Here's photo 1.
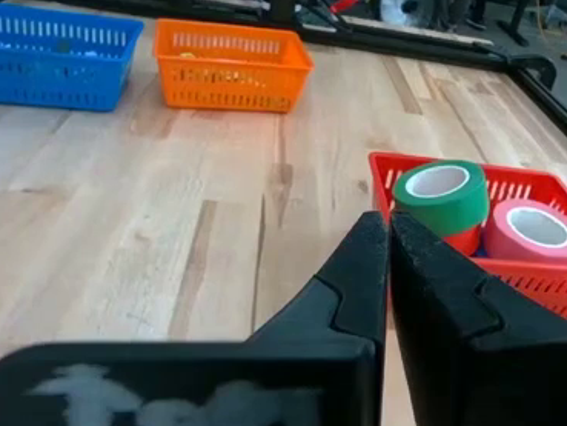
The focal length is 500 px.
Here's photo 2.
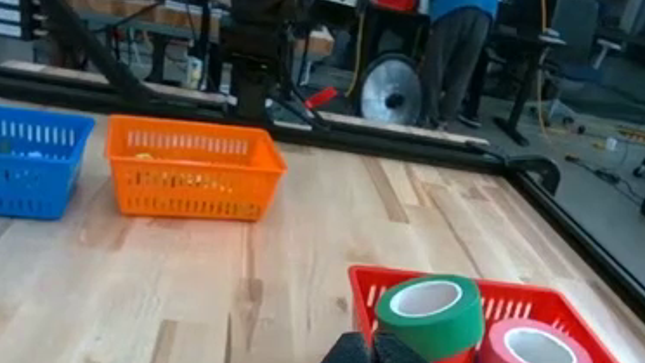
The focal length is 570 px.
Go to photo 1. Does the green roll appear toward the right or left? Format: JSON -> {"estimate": "right"}
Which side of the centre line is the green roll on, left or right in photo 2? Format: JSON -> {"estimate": "right"}
